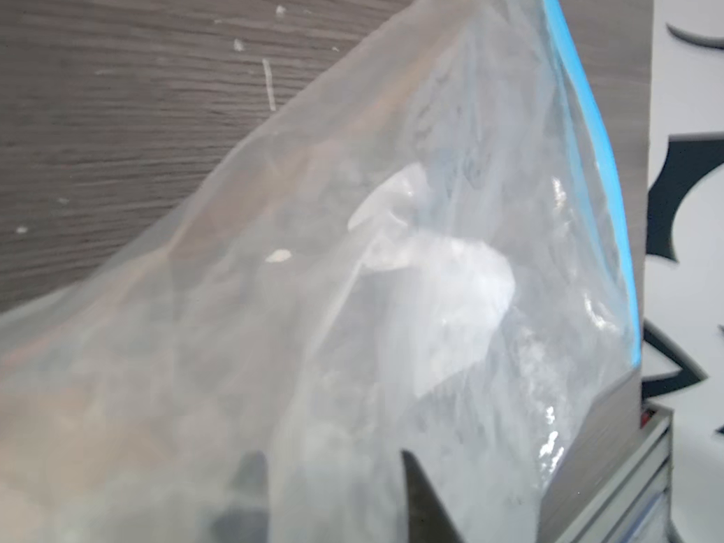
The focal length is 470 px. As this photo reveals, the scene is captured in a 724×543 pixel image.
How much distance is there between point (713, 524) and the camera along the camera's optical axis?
0.519 m

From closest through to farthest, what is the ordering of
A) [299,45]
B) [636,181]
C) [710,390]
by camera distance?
[299,45] < [636,181] < [710,390]

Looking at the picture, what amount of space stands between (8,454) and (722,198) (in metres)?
0.542

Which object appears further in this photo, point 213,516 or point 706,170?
point 706,170

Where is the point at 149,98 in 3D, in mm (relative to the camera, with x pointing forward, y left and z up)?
(124, 60, 46)

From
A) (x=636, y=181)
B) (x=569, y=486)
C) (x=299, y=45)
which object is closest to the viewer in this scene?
(x=299, y=45)

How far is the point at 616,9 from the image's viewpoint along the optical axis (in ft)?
1.115

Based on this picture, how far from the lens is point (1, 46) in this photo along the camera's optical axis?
98mm

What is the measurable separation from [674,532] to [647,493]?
9.1 centimetres

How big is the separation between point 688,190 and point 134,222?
50.6 cm

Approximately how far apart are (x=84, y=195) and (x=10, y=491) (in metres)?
0.071

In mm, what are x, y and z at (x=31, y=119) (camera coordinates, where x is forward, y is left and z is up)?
(105, 82, 35)

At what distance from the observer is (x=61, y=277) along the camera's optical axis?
11.7 cm

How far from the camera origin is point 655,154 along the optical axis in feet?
1.572

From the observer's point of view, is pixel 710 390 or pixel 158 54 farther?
pixel 710 390

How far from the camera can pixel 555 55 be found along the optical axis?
0.272 m

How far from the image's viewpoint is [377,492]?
0.192 metres

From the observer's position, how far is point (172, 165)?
13.2 cm

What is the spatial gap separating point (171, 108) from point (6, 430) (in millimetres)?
88

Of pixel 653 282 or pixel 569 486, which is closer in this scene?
pixel 569 486

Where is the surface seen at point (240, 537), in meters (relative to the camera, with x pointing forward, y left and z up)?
(0.074, 0.019, -0.037)

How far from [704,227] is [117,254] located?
0.513m

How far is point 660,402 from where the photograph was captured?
0.529 meters
